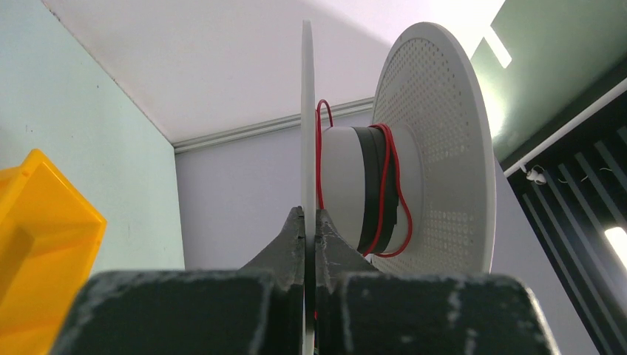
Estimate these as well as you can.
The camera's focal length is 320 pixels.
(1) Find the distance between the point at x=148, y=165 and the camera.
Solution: About 0.731m.
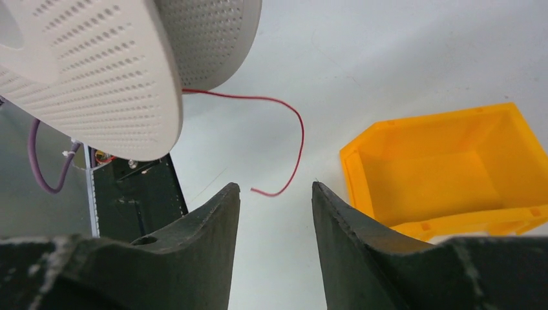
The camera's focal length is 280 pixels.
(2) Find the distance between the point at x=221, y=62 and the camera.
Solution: About 0.157m.
